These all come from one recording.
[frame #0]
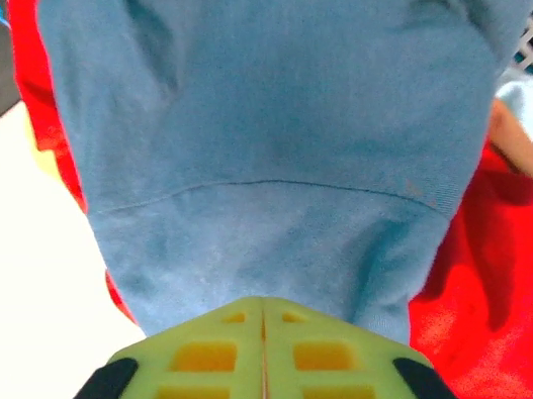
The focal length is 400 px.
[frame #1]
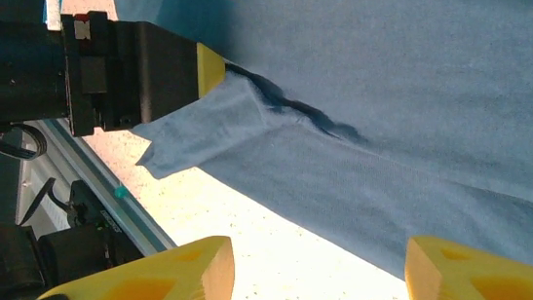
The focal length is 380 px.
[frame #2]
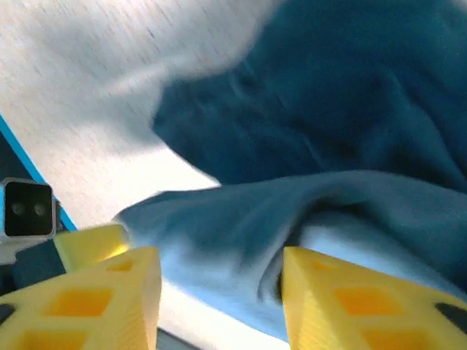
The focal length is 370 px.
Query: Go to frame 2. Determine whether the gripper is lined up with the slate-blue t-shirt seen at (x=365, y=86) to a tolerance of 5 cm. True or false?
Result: False.
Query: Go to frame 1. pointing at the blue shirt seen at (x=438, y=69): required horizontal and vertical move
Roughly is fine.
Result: 7 cm to the right and 0 cm up, then it's aligned.
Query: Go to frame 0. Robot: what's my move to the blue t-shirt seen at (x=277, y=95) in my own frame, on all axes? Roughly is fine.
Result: The blue t-shirt seen at (x=277, y=95) is 1 cm to the right, 3 cm up and 7 cm forward.
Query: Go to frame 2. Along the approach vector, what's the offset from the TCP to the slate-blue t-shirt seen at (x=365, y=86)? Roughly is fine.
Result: Roughly 10 cm.
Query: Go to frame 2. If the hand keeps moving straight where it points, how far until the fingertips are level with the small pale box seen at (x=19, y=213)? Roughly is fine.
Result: Something like 14 cm.
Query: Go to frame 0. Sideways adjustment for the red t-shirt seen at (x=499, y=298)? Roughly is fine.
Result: That's 7 cm to the right.
